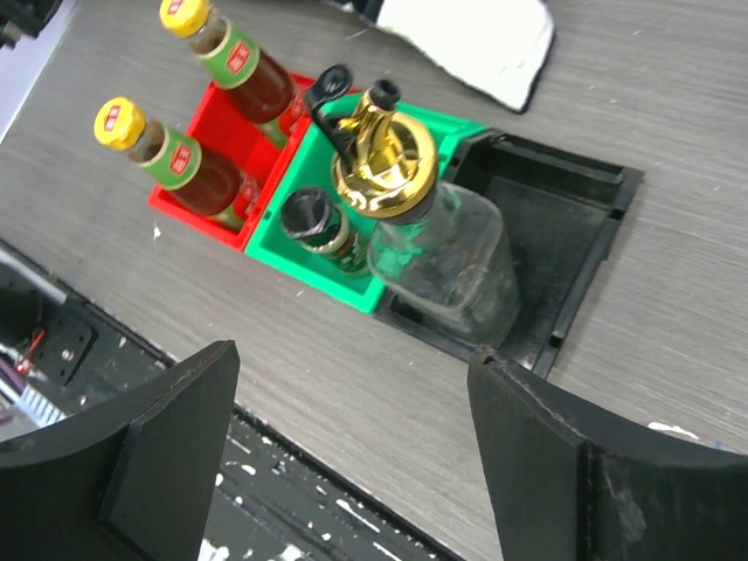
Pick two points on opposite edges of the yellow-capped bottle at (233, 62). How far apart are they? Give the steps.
Real size ~ 4.1 cm
Edge pixels: (214, 82), (254, 42)
Apparent size = sqrt((254 - 214)**2 + (82 - 42)**2) = 57 px
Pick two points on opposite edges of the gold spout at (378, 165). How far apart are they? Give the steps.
Real size ~ 3.3 cm
Edge pixels: (354, 209), (406, 116)
Apparent size = sqrt((406 - 354)**2 + (209 - 116)**2) = 107 px
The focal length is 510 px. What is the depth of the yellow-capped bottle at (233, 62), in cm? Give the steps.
Depth = focal length * real size / apparent size = 510 * 4.1 / 57 = 36.7 cm
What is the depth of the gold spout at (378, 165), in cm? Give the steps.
Depth = focal length * real size / apparent size = 510 * 3.3 / 107 = 15.7 cm
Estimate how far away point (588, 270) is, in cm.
31.0
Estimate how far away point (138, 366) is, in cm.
50.7
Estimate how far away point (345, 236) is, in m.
0.374
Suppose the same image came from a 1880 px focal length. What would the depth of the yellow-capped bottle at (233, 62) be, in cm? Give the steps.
Depth = focal length * real size / apparent size = 1880 * 4.1 / 57 = 135.2 cm
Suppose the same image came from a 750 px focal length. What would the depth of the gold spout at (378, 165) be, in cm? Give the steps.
Depth = focal length * real size / apparent size = 750 * 3.3 / 107 = 23.1 cm
